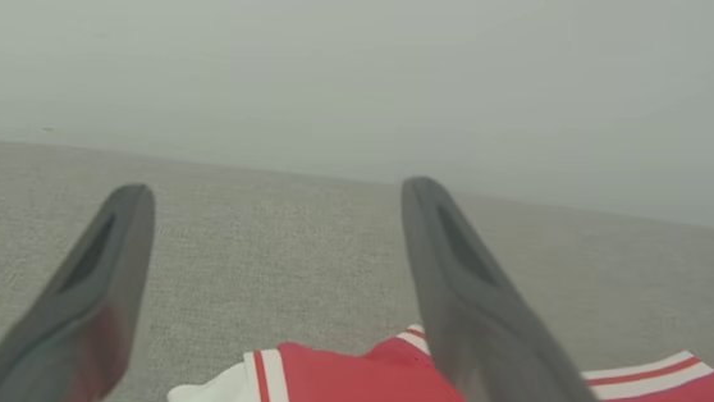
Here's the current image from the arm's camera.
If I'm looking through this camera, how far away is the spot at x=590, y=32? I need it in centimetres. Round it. 61 cm
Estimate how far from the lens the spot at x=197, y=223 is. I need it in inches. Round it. 16 in
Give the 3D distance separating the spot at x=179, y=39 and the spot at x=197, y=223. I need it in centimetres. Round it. 27 cm
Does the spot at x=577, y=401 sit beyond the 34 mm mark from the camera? Yes
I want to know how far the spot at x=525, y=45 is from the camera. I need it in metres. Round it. 0.61 m
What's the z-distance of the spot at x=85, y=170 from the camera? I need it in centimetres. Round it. 44 cm
